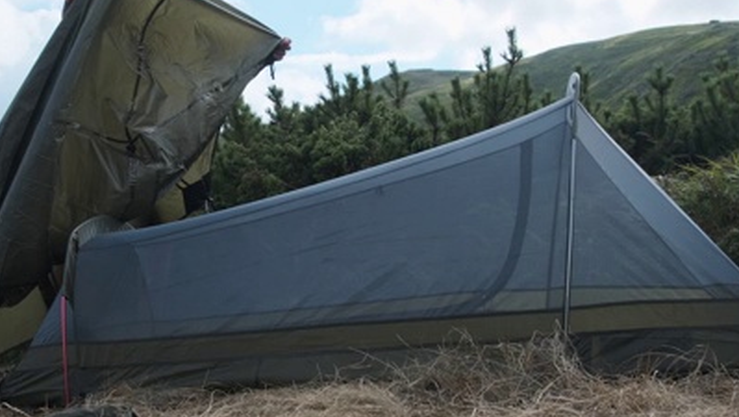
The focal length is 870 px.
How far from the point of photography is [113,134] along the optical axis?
6107 millimetres

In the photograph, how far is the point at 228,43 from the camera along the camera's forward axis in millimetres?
7280

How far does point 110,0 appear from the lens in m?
5.86

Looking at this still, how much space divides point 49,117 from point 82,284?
117 centimetres

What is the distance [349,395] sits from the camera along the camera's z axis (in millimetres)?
4589

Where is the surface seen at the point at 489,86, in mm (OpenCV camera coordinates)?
(1551, -1590, 11415)

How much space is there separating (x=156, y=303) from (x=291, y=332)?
3.31 feet

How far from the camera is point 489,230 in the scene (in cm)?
523

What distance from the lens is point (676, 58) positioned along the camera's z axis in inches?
3232

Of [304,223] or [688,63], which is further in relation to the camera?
[688,63]

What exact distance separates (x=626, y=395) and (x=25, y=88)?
14.5ft

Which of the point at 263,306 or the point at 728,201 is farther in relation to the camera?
the point at 728,201

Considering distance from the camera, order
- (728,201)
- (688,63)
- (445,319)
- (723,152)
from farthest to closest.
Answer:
(688,63)
(723,152)
(728,201)
(445,319)

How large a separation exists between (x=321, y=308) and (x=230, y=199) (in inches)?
179

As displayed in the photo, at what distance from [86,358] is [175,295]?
77cm

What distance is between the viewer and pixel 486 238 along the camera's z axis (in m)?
5.22

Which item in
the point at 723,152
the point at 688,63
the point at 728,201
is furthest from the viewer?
the point at 688,63

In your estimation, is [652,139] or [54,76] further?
[652,139]

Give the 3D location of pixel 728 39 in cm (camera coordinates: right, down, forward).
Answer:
(3120, -1475, 7860)

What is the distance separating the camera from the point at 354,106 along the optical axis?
1198 centimetres

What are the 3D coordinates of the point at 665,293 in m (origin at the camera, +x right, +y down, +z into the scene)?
(1.63, 0.47, 4.98)

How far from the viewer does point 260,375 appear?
5.28m

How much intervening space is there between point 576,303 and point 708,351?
0.70m
